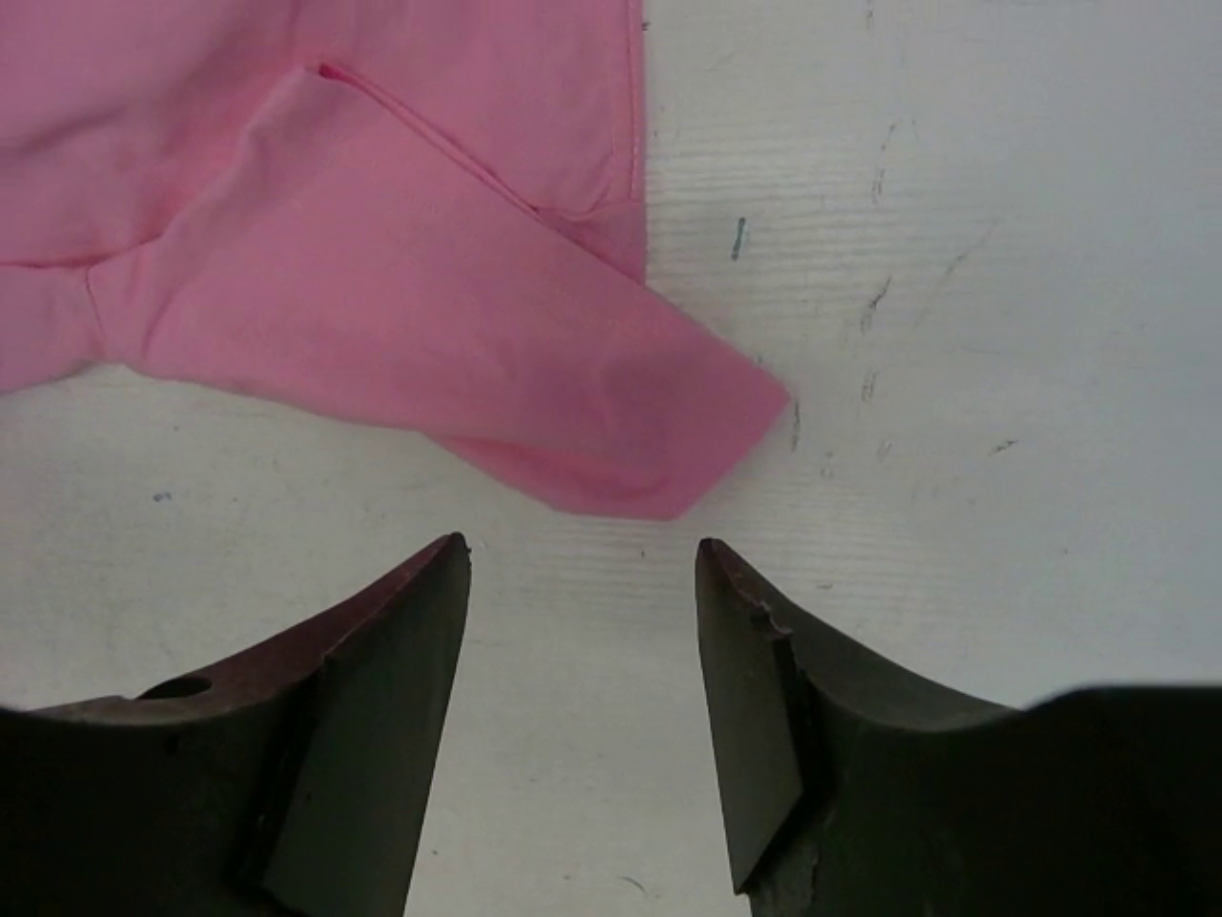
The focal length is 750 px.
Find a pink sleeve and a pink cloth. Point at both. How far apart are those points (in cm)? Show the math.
Pink sleeve: at (363, 277), depth ≈ 23.7 cm
Pink cloth: at (363, 211), depth ≈ 23.2 cm
Difference across the image ≈ 2.0 cm
Depth difference = 23.7 - 23.2 = 0.5 cm
Distance = √(difference across the image² + depth difference²) = √(2.0² + 0.5²) = 2.1 cm
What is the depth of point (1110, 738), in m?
0.033
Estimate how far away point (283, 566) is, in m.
0.270
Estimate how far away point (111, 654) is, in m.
0.291
